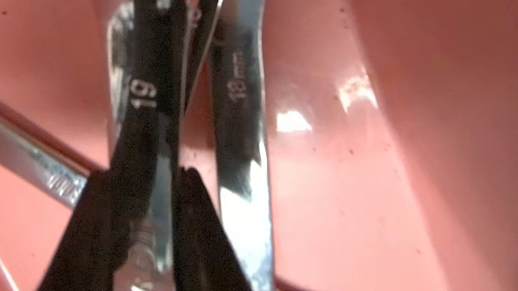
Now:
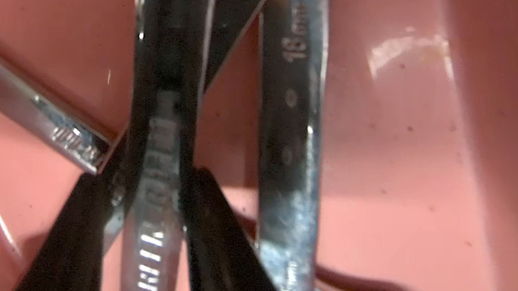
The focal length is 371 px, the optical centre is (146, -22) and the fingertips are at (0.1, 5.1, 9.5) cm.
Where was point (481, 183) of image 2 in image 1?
[418, 194]
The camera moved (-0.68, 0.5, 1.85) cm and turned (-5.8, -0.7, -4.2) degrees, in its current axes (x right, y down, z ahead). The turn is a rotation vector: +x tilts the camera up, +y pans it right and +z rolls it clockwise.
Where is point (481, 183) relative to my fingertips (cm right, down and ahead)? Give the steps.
Same point in image 1: (418, 194)
Lens distortion: small
Corrected for the turn = (418, 194) rotated by (5.8, 0.7, 4.2) degrees = (396, 166)
Parallax in x = 396 - 481 = -85 px
Pixels from centre = 396 - 146 = 250 px
Depth = (focal length · move right - pixels from centre · move ahead) / parallax = (371 · (-0.68) - 250 · 1.85) / (-85) = (-252.28 - 462.5) / (-85) = -714.78 / (-85) = 8.4 cm
Right of the camera ≈ 7.6 cm
Down from the camera ≈ 4.3 cm
Offset = (right, down, depth) - fingertips = (7.6, 4.3, 8.4) - (0.1, 5.1, 9.5) = (7.5, -0.8, -1.1) cm
Between the fingers? no
